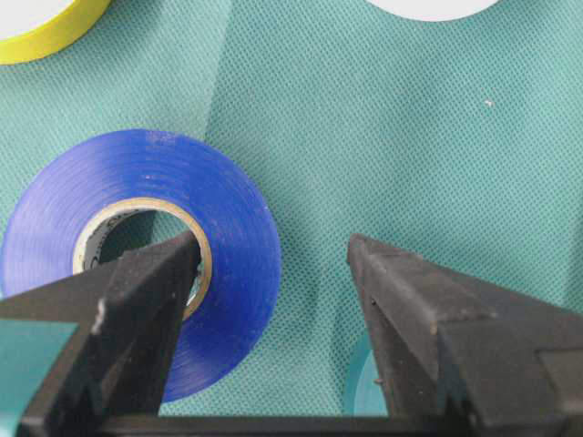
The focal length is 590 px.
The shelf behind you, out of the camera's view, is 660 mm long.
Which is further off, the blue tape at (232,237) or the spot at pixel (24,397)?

the blue tape at (232,237)

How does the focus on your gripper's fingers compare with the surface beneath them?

Fingers blurrier, surface sharper

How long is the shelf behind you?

The shelf behind me is 660 mm long.

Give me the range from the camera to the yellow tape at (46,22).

16.0 cm

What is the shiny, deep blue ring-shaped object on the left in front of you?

A roll of tape

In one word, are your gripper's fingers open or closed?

Open

